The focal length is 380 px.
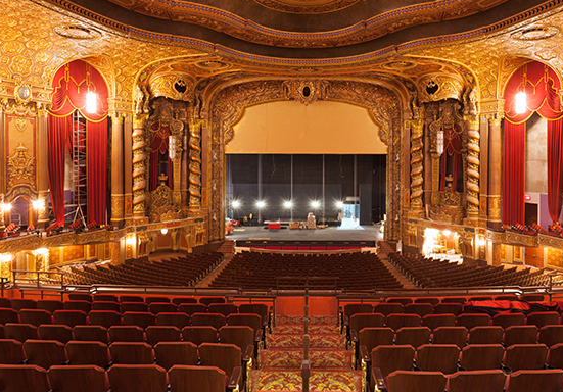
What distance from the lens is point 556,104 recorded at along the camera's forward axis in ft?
43.4

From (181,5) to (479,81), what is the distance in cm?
1191

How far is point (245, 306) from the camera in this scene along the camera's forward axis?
6.39 metres

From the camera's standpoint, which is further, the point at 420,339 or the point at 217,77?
the point at 217,77

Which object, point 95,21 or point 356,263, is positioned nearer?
point 95,21

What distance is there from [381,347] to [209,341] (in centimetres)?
203

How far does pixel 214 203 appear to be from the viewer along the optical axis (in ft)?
66.8

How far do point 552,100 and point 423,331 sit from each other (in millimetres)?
13166

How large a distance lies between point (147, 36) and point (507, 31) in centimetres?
1137

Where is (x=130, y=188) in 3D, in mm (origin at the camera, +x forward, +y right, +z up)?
(17038, -6465, 378)

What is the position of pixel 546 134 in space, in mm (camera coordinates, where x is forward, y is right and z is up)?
(15189, 11084, 2586)

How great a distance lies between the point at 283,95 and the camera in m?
19.9

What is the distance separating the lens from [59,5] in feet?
33.2

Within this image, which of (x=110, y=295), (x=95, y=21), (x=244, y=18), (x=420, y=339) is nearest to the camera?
(x=420, y=339)

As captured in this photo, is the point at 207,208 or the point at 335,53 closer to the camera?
the point at 335,53

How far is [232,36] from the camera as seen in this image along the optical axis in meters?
14.6

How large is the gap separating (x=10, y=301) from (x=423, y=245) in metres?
15.9

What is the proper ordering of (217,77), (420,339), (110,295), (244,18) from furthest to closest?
(217,77) → (244,18) → (110,295) → (420,339)

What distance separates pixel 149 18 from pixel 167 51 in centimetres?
162

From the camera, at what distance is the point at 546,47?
1166 centimetres

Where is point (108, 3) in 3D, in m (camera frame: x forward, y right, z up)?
(11.53, -5.16, 5.81)

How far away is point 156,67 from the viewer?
52.6ft

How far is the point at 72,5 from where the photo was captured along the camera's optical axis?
10359mm
